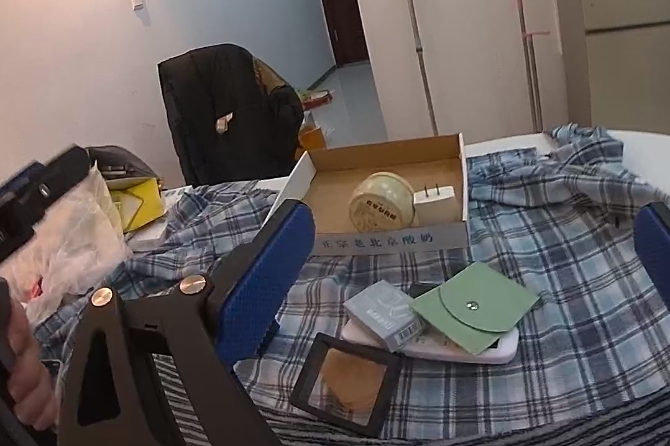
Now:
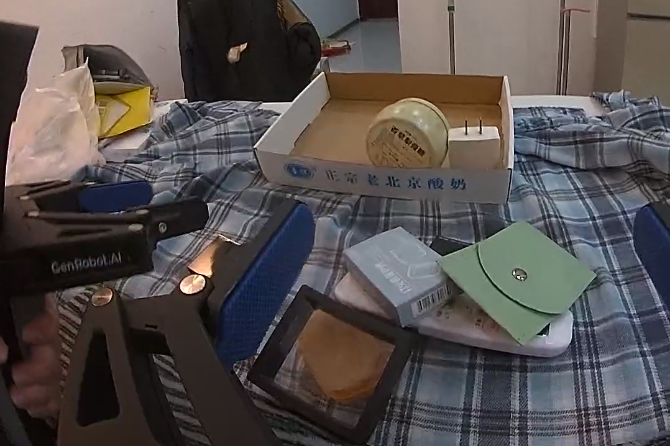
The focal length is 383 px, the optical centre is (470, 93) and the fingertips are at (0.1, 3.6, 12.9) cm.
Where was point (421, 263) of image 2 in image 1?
[399, 305]
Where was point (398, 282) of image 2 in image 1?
[384, 321]
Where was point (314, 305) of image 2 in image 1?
[328, 346]
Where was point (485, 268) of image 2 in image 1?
[445, 304]
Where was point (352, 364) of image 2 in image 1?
[360, 383]
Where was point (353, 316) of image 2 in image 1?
[356, 349]
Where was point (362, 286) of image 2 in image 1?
[360, 327]
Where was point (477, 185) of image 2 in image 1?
[441, 236]
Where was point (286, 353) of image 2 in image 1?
[314, 382]
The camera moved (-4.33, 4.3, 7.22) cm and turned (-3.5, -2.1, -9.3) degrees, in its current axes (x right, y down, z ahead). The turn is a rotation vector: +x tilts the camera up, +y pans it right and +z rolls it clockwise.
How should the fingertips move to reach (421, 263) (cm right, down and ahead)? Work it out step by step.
In image 1: (399, 305)
Lens distortion: too large to triangulate
Depth by eye ~ 20.8 cm
Right of the camera ~ -2.9 cm
Down from the camera ~ 10.0 cm
Offset = (right, down, depth) - fingertips = (-2.9, 10.0, 20.8) - (0.1, 3.6, 12.9) = (-3.0, 6.4, 7.9) cm
Between the fingers? no
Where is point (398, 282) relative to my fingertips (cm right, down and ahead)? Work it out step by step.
In image 1: (384, 321)
Lens distortion: too large to triangulate
Depth by eye ~ 19.1 cm
Right of the camera ~ -4.0 cm
Down from the camera ~ 10.5 cm
Offset = (right, down, depth) - fingertips = (-4.0, 10.5, 19.1) - (0.1, 3.6, 12.9) = (-4.1, 6.9, 6.2) cm
Between the fingers? no
